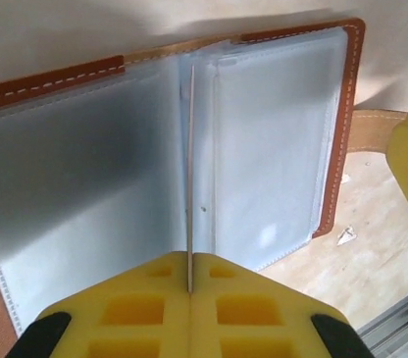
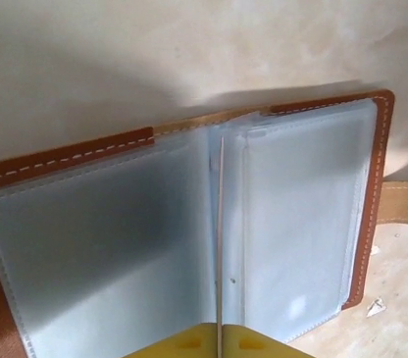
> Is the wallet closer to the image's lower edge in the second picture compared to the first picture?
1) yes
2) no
1
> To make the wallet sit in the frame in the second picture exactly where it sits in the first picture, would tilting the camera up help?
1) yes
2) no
2
